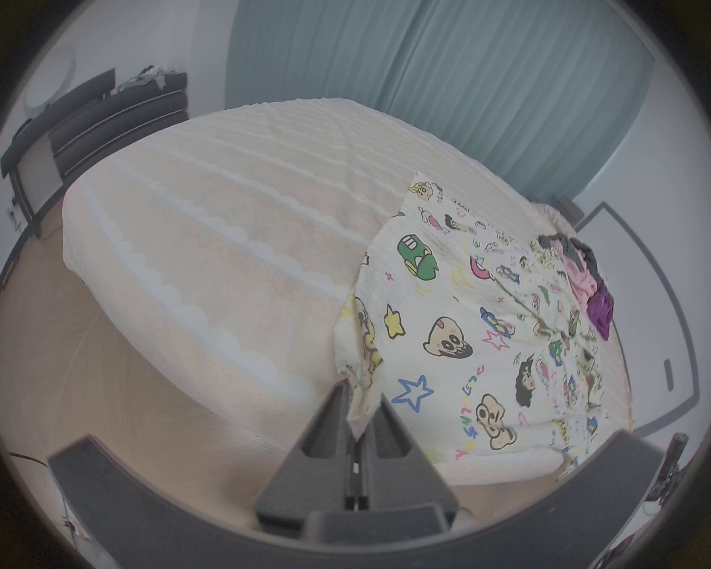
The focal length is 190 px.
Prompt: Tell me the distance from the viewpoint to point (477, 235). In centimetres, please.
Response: Looking through the camera, point (477, 235) is about 29.0 cm away.

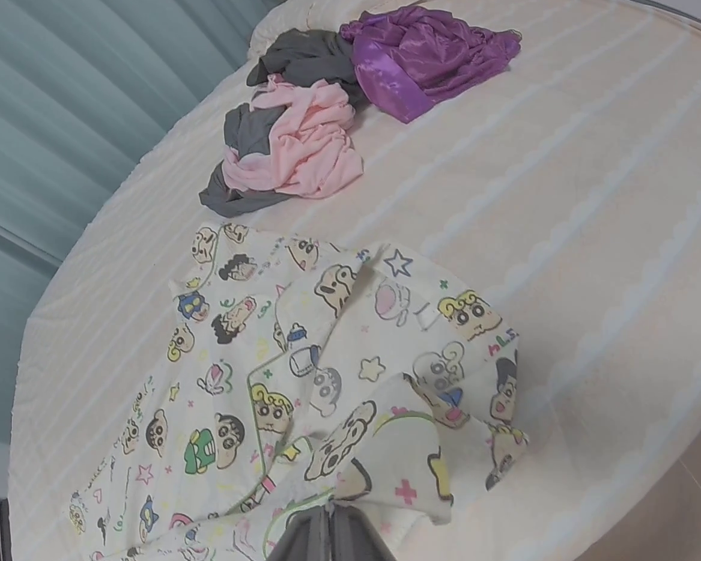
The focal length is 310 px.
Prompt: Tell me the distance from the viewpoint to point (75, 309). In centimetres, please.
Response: Looking through the camera, point (75, 309) is about 64.5 cm away.

